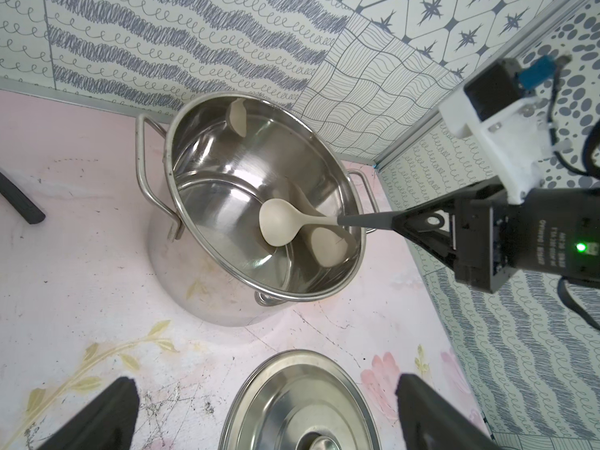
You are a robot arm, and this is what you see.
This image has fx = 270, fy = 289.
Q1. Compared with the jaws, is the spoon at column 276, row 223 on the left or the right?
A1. right

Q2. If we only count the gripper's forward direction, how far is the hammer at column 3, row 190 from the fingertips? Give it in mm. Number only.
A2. 245

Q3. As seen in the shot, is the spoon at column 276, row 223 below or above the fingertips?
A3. above

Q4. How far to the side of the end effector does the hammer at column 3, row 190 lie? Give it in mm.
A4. 308 to the left

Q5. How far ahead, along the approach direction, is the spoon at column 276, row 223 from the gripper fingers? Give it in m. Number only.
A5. 0.368

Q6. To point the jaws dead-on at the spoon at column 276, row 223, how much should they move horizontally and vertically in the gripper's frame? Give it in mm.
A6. 17 to the right and 105 down

